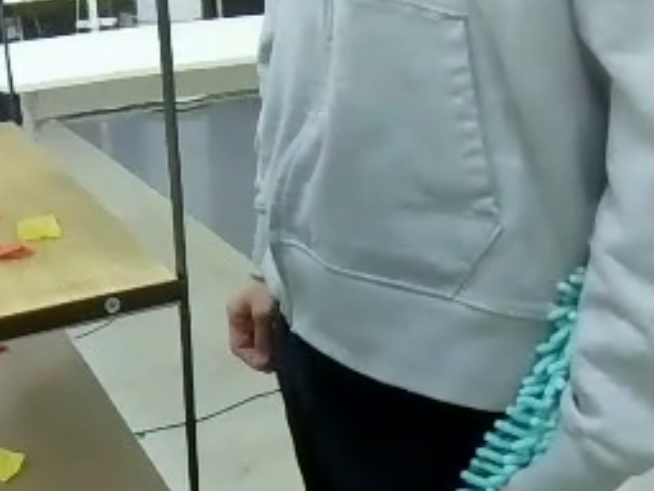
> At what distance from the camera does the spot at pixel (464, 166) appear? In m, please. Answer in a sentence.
The camera is 0.580 m from the spot at pixel (464, 166).
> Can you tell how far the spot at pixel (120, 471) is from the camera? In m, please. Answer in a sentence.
The depth is 0.544 m.
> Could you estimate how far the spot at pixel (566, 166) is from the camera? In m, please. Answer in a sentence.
The depth is 0.562 m.
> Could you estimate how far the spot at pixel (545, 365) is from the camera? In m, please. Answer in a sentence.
It's about 0.583 m away.
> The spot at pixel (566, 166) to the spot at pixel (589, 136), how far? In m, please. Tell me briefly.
About 0.024 m.
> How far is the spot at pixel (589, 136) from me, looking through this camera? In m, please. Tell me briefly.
0.556 m.
